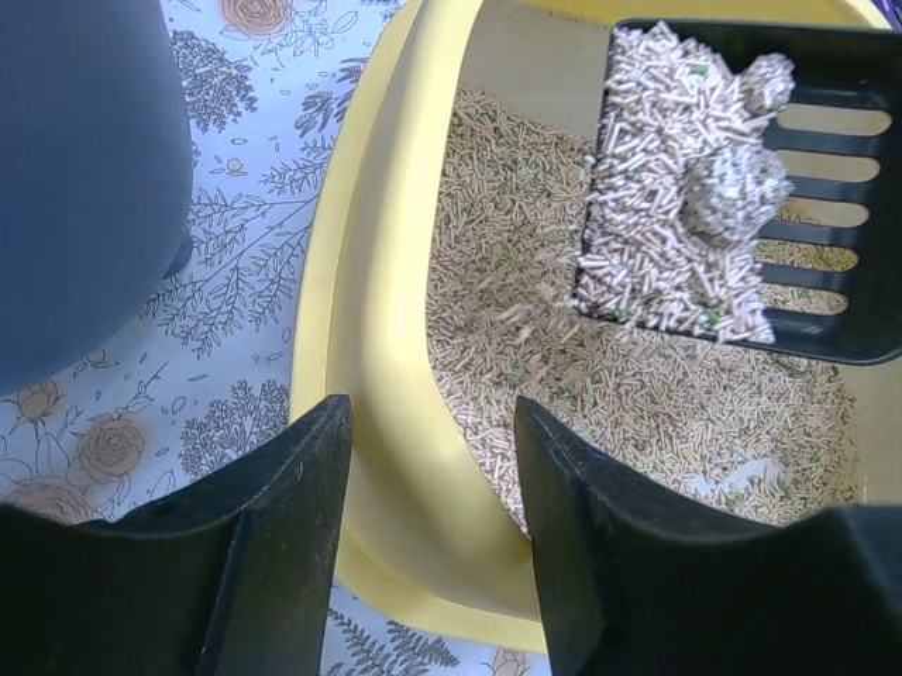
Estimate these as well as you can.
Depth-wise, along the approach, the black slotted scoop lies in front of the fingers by 10.2 cm.
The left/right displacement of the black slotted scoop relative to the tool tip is 13.3 cm right.
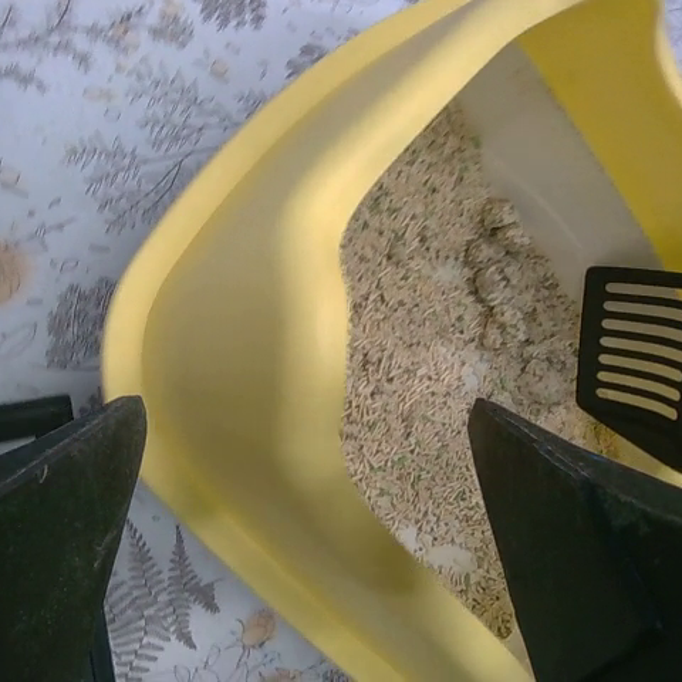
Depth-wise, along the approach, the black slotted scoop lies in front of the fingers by 9.6 cm.
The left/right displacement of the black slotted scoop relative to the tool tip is 19.0 cm right.
